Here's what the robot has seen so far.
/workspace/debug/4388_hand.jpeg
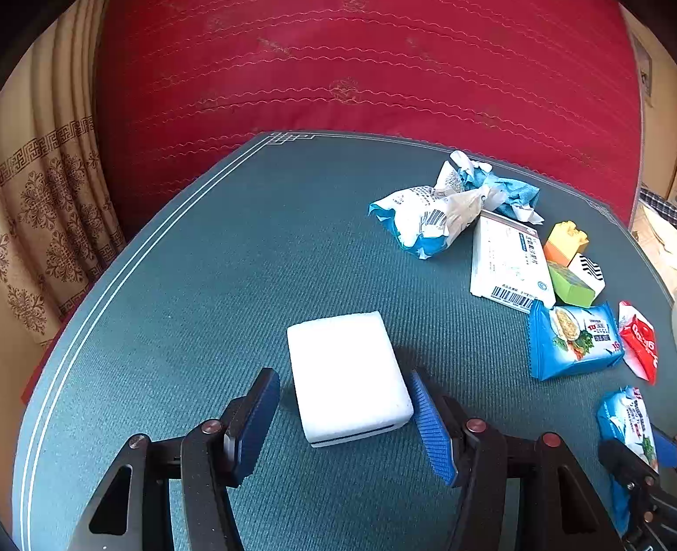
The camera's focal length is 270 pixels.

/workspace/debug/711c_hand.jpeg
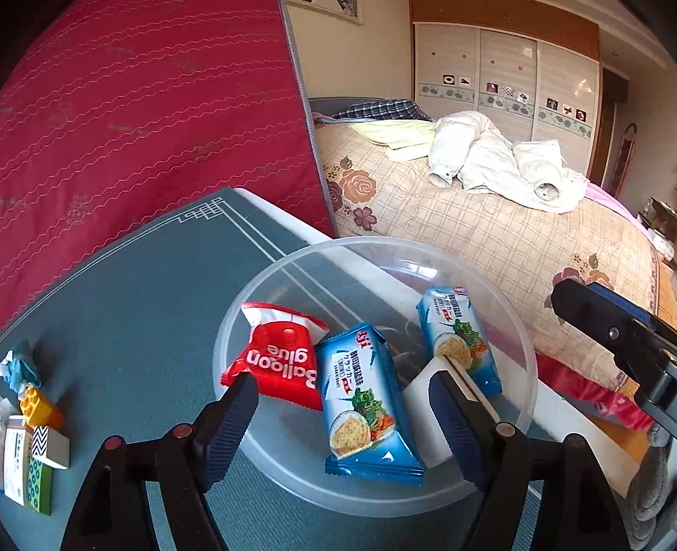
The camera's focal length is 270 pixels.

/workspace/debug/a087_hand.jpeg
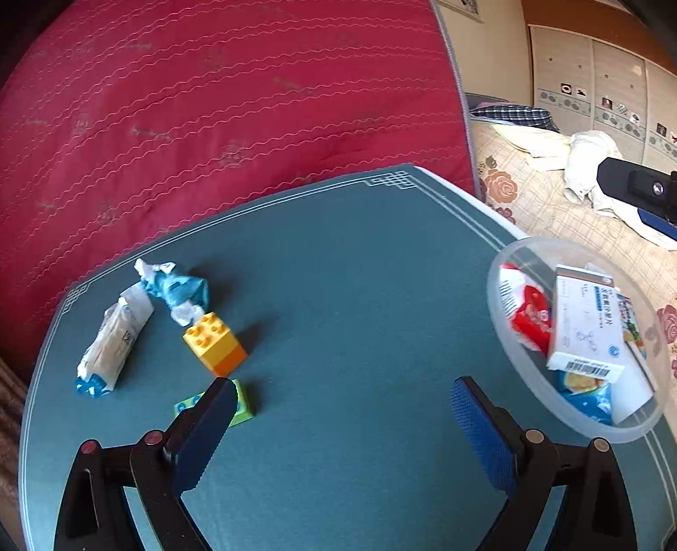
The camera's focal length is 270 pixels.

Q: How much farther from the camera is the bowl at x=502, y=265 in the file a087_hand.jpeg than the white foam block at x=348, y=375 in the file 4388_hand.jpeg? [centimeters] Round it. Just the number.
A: 10
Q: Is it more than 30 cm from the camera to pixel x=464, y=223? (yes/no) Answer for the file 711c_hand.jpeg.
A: yes
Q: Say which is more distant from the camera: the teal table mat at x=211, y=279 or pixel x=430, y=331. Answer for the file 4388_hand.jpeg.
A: teal table mat at x=211, y=279
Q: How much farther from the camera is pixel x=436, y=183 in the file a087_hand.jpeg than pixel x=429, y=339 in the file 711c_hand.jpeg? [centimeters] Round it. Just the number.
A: 24
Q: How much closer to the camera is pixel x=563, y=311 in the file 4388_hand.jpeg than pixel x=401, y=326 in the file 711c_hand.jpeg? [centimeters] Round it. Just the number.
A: 8
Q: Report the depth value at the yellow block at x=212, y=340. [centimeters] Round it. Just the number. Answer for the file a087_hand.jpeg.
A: 18
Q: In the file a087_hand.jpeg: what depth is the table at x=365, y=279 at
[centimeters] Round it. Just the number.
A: 27
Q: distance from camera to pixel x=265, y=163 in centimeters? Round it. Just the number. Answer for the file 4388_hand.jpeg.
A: 34
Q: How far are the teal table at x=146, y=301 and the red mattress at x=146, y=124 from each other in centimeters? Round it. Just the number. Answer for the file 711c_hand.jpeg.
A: 43
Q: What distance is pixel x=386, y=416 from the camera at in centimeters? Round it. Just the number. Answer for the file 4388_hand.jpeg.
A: 9
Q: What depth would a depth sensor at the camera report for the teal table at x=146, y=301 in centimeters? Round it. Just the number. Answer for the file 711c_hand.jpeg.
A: 25
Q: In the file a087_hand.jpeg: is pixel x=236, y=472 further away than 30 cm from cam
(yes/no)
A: no
